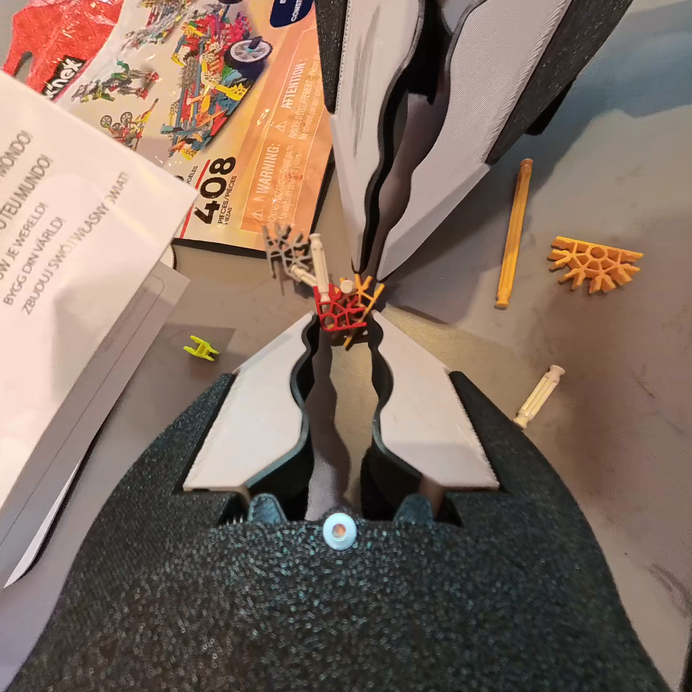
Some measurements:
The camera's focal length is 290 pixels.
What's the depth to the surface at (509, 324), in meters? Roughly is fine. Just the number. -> 0.15
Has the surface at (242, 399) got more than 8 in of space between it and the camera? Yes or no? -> no
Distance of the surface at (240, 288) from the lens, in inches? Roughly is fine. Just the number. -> 7
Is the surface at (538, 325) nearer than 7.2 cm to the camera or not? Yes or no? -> no
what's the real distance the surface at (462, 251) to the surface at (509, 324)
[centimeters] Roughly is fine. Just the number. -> 5
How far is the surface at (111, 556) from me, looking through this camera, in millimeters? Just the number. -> 52
